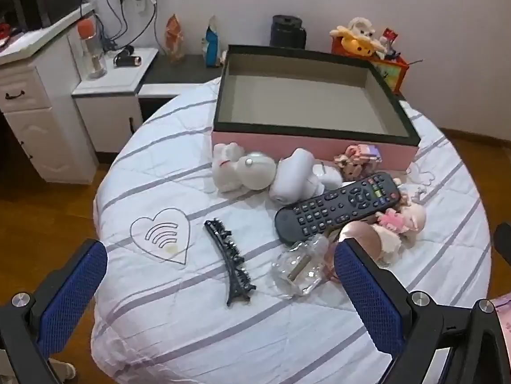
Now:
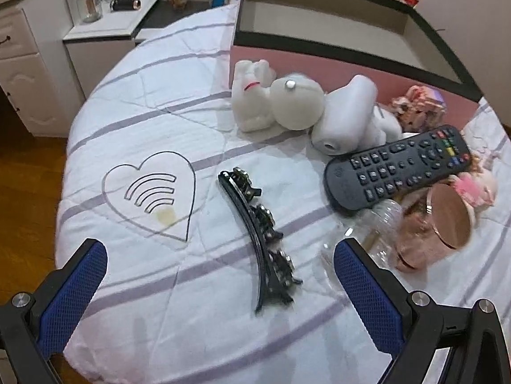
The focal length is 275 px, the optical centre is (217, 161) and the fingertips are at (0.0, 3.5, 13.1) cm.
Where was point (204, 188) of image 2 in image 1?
[196, 231]
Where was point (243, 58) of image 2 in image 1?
[220, 142]
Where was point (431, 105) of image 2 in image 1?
[365, 159]
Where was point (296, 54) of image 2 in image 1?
[258, 134]
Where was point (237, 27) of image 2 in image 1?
[217, 109]
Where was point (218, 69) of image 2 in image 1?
[205, 144]
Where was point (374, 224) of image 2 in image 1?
[306, 250]
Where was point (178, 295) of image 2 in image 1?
[180, 296]
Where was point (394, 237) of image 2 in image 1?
[322, 259]
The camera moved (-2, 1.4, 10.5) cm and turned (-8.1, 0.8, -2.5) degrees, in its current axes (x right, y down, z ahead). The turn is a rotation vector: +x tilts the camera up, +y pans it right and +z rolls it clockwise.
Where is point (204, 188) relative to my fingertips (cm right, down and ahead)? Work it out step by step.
Same point in image 1: (196, 231)
Lens distortion: too large to triangulate
Estimated depth ≈ 18.3 cm
Right of the camera = (x - centre x) · depth / focal length = (204 - 217) · 18.3 / 275 = -0.9 cm
Down from the camera = (y - centre y) · depth / focal length = (188 - 161) · 18.3 / 275 = 1.8 cm
Offset = (right, down, depth) - fingertips = (-0.9, 1.8, 18.3) - (0.0, 3.5, 13.1) = (-0.9, -1.7, 5.2) cm
Between the fingers? no
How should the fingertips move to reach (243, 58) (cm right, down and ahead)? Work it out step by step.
Same point in image 1: (220, 142)
Lens distortion: too large to triangulate
Estimated depth ≈ 21.9 cm
Right of the camera ≈ 2.2 cm
Down from the camera ≈ -8.6 cm
Offset = (right, down, depth) - fingertips = (2.2, -8.6, 21.9) - (0.0, 3.5, 13.1) = (2.2, -12.1, 8.8) cm
Between the fingers? no
